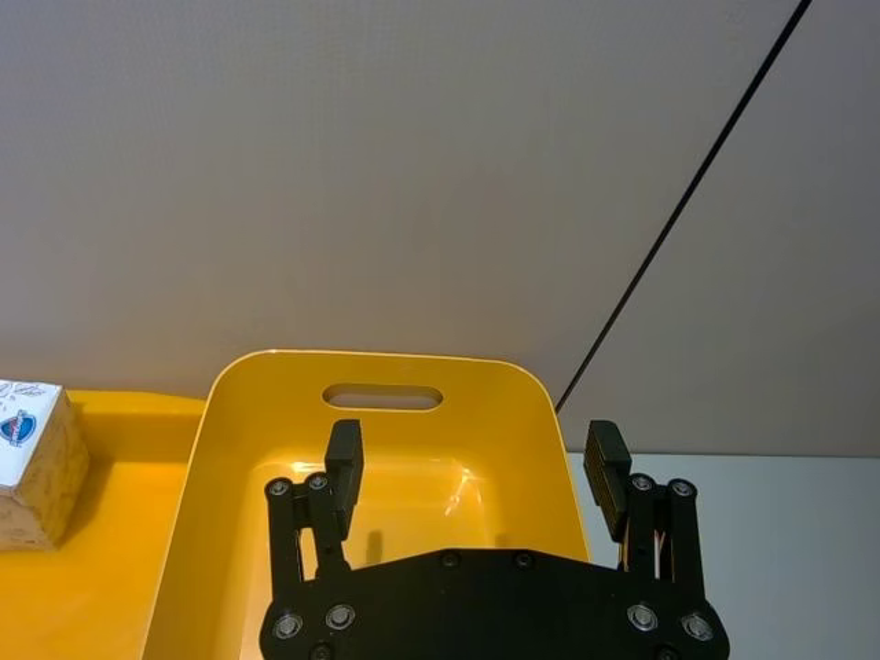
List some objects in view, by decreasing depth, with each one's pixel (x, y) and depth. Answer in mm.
- yellow plastic bin: [459, 453]; 417 mm
- yellow plastic bin: [91, 597]; 324 mm

